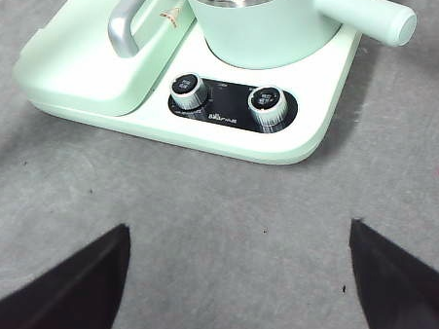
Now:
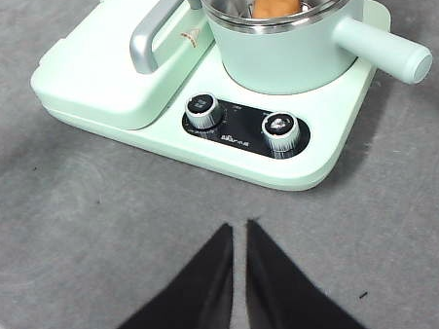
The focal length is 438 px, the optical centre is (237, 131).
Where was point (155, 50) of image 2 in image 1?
[134, 32]
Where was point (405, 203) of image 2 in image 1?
[397, 168]
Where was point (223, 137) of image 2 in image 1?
[210, 116]
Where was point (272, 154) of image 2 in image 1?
[260, 129]
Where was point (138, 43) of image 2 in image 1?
[116, 26]
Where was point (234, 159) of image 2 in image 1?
[223, 137]
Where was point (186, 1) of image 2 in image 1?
out of view
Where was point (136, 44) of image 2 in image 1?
[114, 27]
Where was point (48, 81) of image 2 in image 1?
[30, 74]
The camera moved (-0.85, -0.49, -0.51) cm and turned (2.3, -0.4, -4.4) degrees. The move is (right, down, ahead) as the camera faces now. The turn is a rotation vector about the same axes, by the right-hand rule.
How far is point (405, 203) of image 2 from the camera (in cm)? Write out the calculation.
In image 1: (397, 168)
Lens distortion: small
Corrected for the turn = (397, 168) rotated by (-2.3, 0.4, 4.4) degrees = (397, 198)
Parallax in x = 397 - 405 = -8 px, too small to triangulate
Depth by eye ~ 39.8 cm
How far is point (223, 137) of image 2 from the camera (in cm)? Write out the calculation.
In image 1: (210, 116)
Lens distortion: small
Corrected for the turn = (210, 116) rotated by (-2.3, 0.4, 4.4) degrees = (214, 132)
Parallax in x = 214 - 223 = -9 px, too small to triangulate
Depth by eye ~ 42.2 cm
